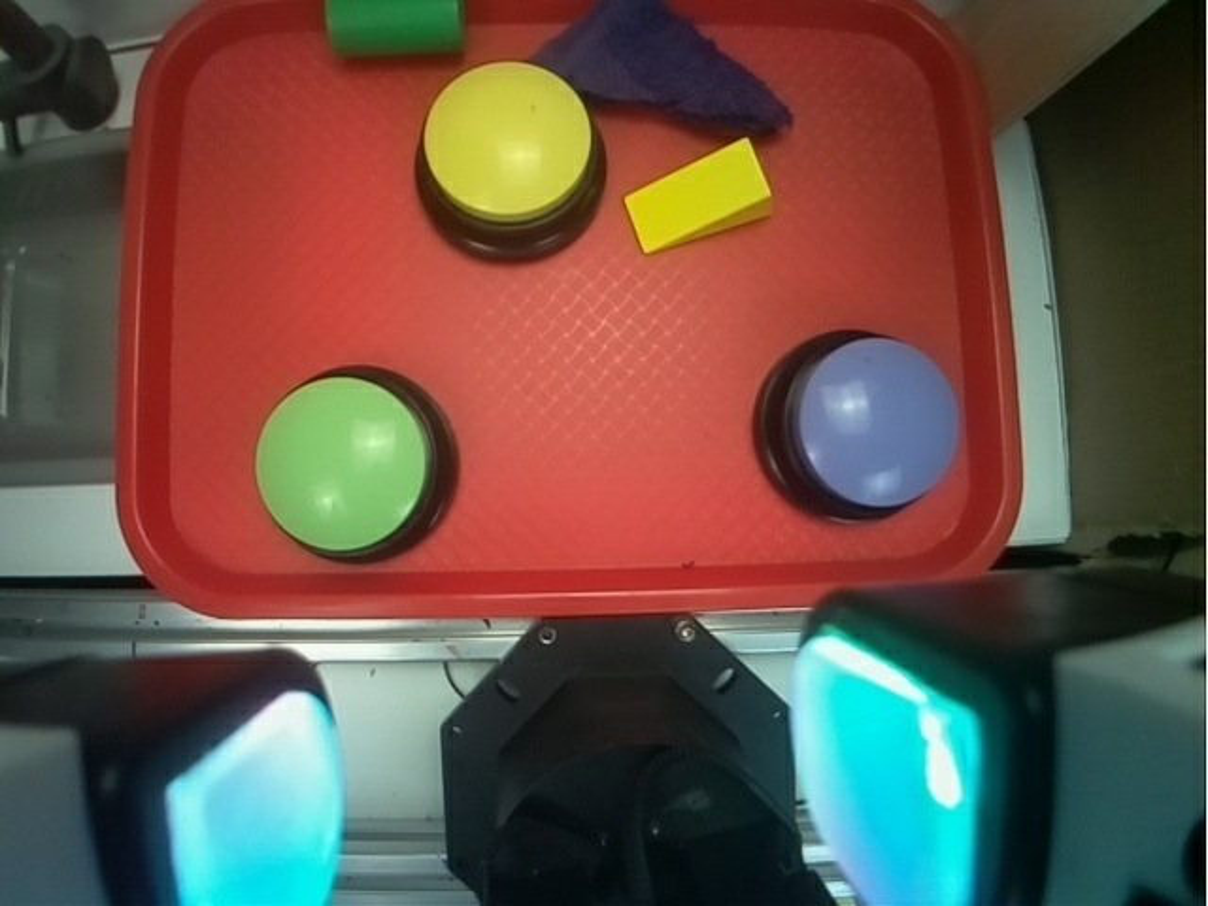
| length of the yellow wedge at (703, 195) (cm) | 6.2 |
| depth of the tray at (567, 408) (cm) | 28.3 |
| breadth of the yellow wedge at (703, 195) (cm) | 3.3 |
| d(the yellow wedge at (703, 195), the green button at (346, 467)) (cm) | 19.5 |
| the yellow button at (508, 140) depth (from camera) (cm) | 25.1 |
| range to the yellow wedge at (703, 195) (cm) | 27.9 |
